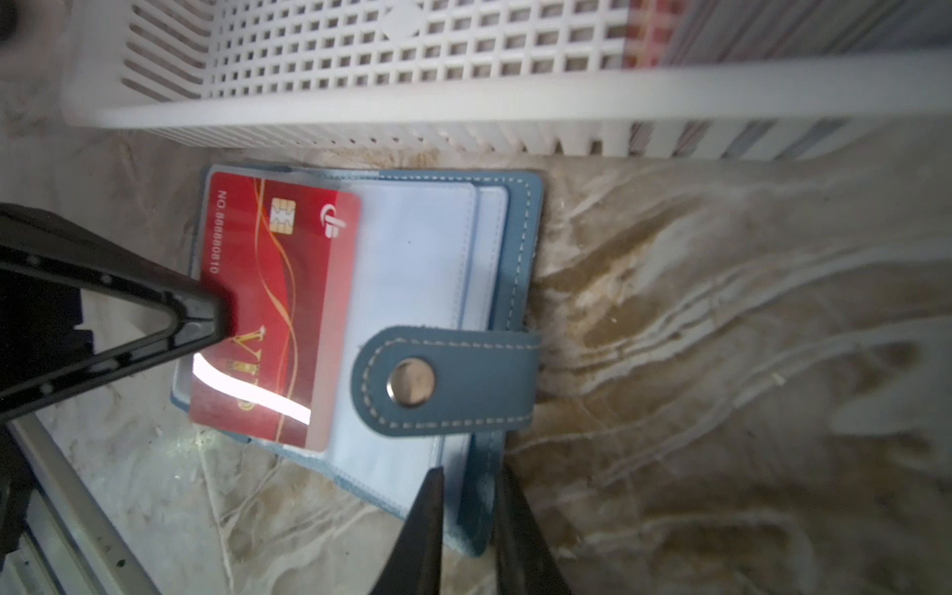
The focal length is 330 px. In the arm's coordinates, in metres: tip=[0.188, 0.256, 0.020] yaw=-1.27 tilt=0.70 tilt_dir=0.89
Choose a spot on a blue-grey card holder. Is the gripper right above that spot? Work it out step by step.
Blue-grey card holder: pixel (484, 364)
Spot straight below the gripper: (468, 483)
Gap right in the picture ≈ 0.014 m
Gap up in the picture ≈ 0.033 m
Picture right, in the arm's axes = (cos(yaw), sin(yaw)) = (cos(-1.27), sin(-1.27)) = (0.296, -0.955)
Picture up, in the arm's axes = (-sin(yaw), cos(yaw)) = (0.955, 0.296)
Move = gap right × picture right + gap up × picture up = 0.014 × (0.296, -0.955) + 0.033 × (0.955, 0.296) = (0.036, -0.004) m
Goal = tip + move = (0.188, 0.256) + (0.036, -0.004) = (0.224, 0.252) m
Length of the move = √(0.036² + (-0.004)²) = 0.036 m
Lined up (within 0.02 m)? 0.036 ≥ 0.02, so no
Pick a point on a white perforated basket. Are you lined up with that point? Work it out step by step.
White perforated basket: pixel (206, 48)
Spot straight below the gripper: (468, 483)
Gap right in the picture ≈ -0.143 m
Gap up in the picture ≈ 0.175 m
Picture right, in the arm's axes = (cos(yaw), sin(yaw)) = (cos(-1.27), sin(-1.27)) = (0.296, -0.955)
Picture up, in the arm's axes = (-sin(yaw), cos(yaw)) = (0.955, 0.296)
Move = gap right × picture right + gap up × picture up = -0.143 × (0.296, -0.955) + 0.175 × (0.955, 0.296) = (0.125, 0.188) m
Goal = tip + move = (0.188, 0.256) + (0.125, 0.188) = (0.313, 0.444) m
Length of the move = √(0.125² + 0.188²) = 0.226 m
Lined up (within 0.02 m)? 0.226 ≥ 0.02, so no
